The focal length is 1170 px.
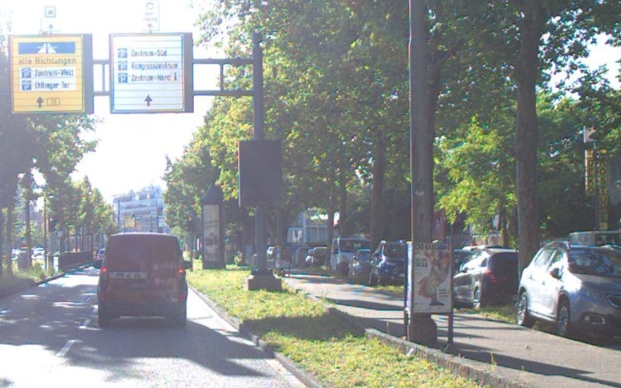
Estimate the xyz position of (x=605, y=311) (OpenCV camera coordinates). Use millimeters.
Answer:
(4484, 1718, 18545)

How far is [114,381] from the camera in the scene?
13572 millimetres

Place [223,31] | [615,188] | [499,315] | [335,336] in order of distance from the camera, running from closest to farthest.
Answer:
[335,336] < [499,315] < [223,31] < [615,188]

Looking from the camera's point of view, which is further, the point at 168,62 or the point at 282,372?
the point at 168,62

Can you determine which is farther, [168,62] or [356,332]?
[168,62]

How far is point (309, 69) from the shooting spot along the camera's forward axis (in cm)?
4460

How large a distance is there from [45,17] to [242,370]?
22.5 m

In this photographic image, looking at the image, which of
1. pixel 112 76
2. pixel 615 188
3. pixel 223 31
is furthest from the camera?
pixel 615 188

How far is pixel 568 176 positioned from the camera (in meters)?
68.9

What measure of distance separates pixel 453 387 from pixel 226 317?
14.8m

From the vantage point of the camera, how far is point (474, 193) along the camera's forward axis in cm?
7445

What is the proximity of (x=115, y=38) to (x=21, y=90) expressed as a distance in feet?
10.4

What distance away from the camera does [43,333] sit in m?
21.3

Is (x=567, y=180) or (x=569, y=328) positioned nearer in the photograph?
(x=569, y=328)

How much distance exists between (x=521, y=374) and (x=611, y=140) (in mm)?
34785

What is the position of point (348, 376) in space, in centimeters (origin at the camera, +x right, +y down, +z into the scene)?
(42, 190, 1287)

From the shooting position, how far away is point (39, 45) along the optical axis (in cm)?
3463

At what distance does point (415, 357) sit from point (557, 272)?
6752mm

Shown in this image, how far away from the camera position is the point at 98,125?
4026 centimetres

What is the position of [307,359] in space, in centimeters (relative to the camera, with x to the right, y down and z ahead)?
(-4, 199, 1485)

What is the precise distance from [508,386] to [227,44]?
1590 inches

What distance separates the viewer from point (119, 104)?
34.9 meters

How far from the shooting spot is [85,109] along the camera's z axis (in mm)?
34738
